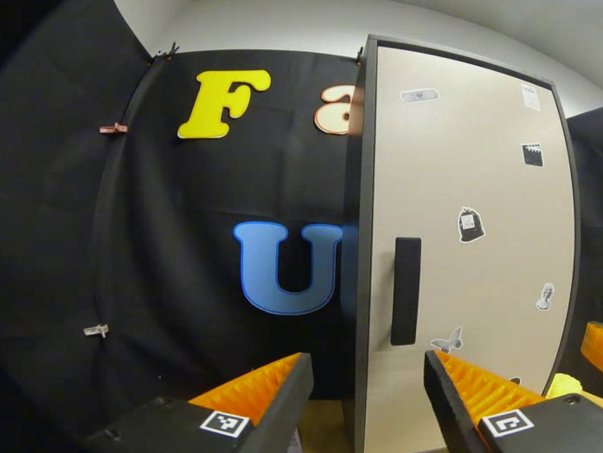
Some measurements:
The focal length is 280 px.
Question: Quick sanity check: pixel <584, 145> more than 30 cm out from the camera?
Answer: yes

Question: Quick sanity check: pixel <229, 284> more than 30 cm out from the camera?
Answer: yes

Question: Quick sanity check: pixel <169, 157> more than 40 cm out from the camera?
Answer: yes

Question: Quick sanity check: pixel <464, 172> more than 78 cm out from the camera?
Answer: no

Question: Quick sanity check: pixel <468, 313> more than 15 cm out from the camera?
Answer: yes

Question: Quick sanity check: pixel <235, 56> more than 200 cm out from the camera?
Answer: no

